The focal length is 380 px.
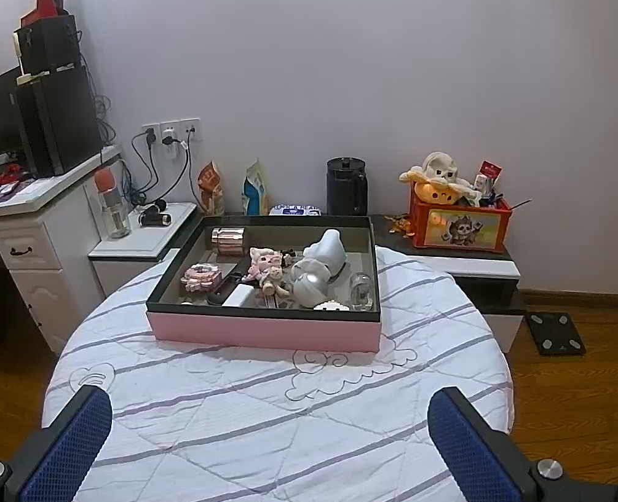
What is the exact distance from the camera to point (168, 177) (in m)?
1.44

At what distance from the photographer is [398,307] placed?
496 mm

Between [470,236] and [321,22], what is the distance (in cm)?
85.7

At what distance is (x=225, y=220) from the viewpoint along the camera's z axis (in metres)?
0.62

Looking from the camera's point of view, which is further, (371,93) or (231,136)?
(231,136)

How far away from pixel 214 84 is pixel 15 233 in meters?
0.87

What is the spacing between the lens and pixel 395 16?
1063 millimetres

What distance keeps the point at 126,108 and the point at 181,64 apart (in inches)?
11.63

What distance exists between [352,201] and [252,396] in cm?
96.3

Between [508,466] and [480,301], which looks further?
[480,301]

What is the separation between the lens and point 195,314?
427 mm

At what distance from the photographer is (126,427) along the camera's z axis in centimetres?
33.2

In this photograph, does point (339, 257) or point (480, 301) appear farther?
point (480, 301)

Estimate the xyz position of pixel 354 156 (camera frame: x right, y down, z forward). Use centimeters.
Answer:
(16.7, -33.9, 133.7)

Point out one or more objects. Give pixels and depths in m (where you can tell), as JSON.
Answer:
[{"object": "orange toy box", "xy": [459, 225], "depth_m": 1.165}, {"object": "white striped cloth", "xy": [274, 445], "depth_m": 0.325}, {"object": "black kettle", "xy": [345, 187], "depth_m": 1.242}, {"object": "copper cylinder", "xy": [227, 240], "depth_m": 0.595}, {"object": "scale", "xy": [553, 332], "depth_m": 1.371}, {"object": "small glass jar", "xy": [360, 288]}]

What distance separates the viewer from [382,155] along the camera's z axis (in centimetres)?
131.9

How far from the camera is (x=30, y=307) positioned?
116.4 centimetres

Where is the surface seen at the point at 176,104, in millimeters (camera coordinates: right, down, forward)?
(-484, -564, 1292)
